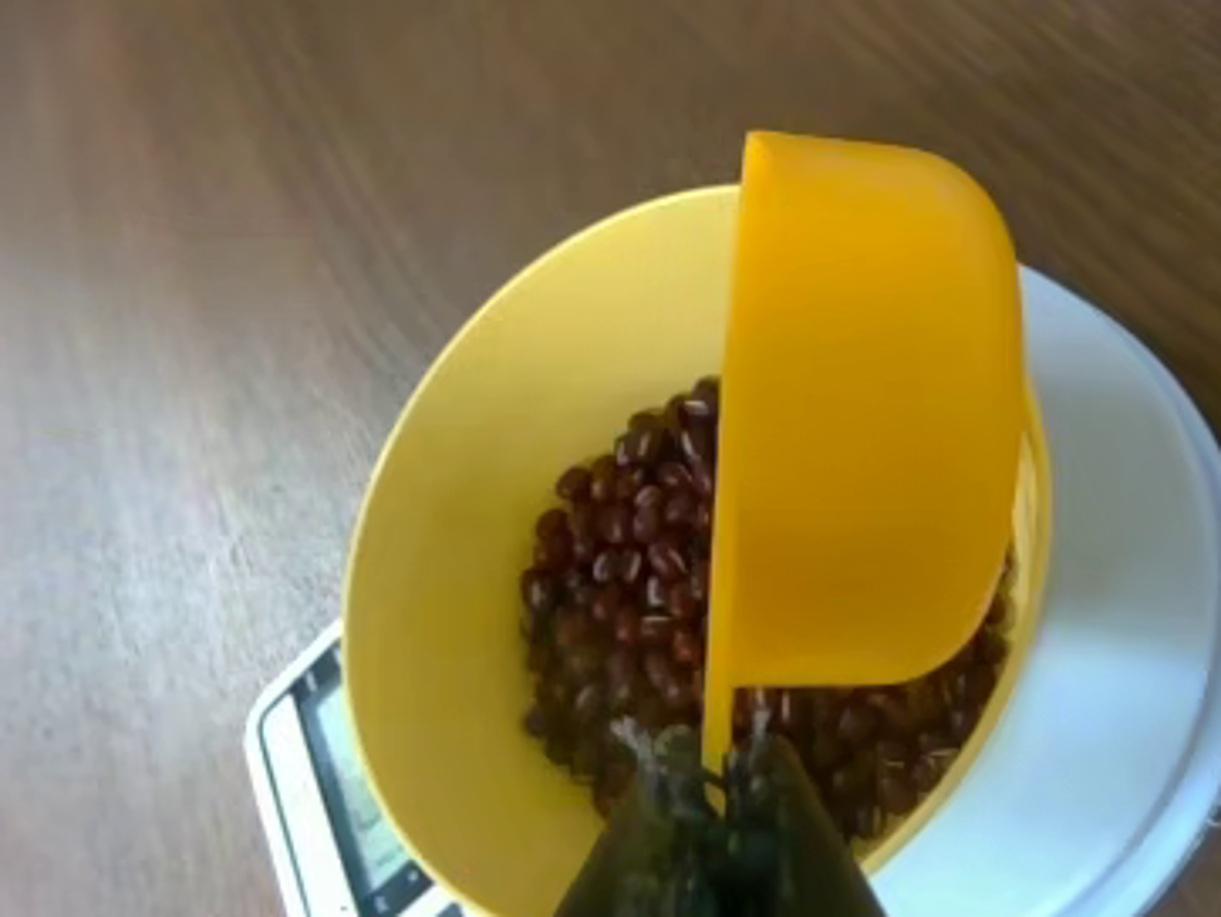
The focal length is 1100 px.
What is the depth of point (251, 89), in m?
0.437
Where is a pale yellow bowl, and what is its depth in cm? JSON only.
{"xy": [591, 335], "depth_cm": 20.8}
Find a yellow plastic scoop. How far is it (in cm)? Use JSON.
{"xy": [875, 305], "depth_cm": 11.5}
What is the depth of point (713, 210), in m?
0.190
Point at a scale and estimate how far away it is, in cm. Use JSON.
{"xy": [1050, 854], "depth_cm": 16.9}
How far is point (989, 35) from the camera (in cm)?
28.8
